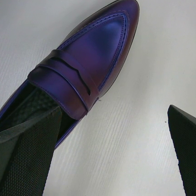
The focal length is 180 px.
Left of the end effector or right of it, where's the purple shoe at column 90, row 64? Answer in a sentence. To reach the purple shoe at column 90, row 64, the hand has to go left.
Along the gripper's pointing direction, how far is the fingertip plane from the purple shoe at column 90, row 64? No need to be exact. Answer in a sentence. The gripper's remaining advance to be level with the purple shoe at column 90, row 64 is 9 centimetres.
